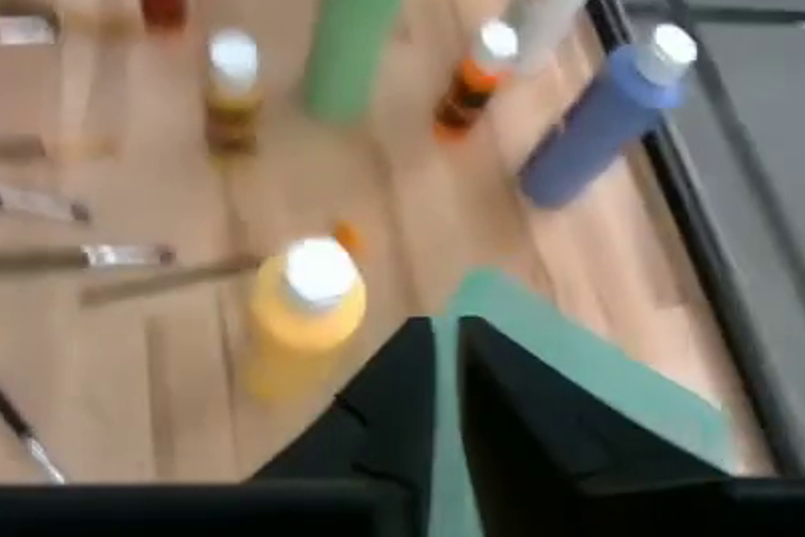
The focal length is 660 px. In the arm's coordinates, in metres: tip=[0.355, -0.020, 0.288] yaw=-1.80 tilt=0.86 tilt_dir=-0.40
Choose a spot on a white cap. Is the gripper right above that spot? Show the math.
White cap: pixel (665, 55)
Spot straight below the gripper: (311, 517)
Gap right in the image ≈ 0.171 m
Gap up in the image ≈ 0.233 m
Image right, in the arm's axes = (cos(yaw), sin(yaw)) = (cos(-1.80), sin(-1.80)) = (-0.227, -0.974)
Image up, in the arm's axes = (-sin(yaw), cos(yaw)) = (0.974, -0.227)
Move = gap right · image right + gap up · image up = 0.171 · (-0.227, -0.974) + 0.233 · (0.974, -0.227) = (0.188, -0.219) m
Target = tip + move = (0.355, -0.020) + (0.188, -0.219) = (0.543, -0.239) m
Distance to move = √(0.188² + (-0.219)²) = 0.289 m
Lined up (within 0.02 m)? 0.289 ≥ 0.02, so no
